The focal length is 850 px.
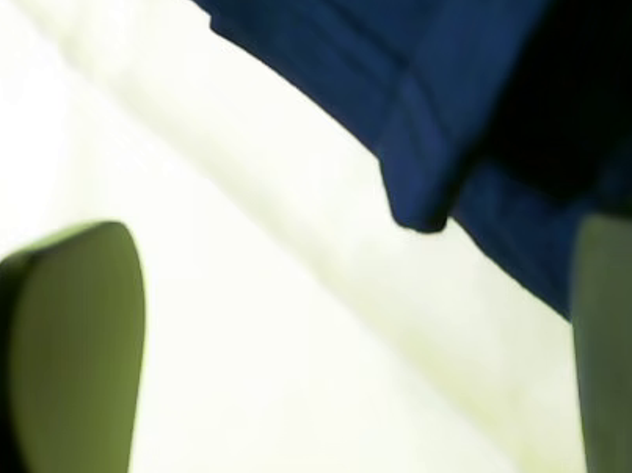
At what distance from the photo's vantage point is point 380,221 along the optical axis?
0.211m

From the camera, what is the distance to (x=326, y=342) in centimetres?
23.5

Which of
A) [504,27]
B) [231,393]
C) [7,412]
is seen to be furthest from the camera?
[231,393]

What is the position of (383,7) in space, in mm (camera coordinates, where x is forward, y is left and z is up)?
(195, -15, 50)

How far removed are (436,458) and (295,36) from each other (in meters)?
0.111

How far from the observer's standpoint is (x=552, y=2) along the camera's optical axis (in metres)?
0.163

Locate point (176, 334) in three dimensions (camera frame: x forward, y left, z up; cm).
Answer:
(29.1, 4.7, -3.4)

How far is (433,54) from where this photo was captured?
18.8cm

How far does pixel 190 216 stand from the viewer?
27.1 cm

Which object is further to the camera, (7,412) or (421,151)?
(421,151)

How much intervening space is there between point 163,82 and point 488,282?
0.125 meters

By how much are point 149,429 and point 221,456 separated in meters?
0.045

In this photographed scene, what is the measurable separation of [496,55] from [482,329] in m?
0.061

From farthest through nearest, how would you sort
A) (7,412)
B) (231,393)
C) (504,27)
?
(231,393) > (504,27) > (7,412)

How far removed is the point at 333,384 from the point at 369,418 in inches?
0.60

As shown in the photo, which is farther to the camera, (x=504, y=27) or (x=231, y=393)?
(x=231, y=393)

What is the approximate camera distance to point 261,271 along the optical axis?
0.821 feet

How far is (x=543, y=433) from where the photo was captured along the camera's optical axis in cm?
18.7

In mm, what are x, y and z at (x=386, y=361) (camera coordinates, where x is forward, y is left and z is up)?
(220, -19, -33)

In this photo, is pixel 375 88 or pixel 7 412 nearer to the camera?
pixel 7 412

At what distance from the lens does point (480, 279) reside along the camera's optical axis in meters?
0.192

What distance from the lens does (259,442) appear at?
27.1cm

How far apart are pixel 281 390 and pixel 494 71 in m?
0.122
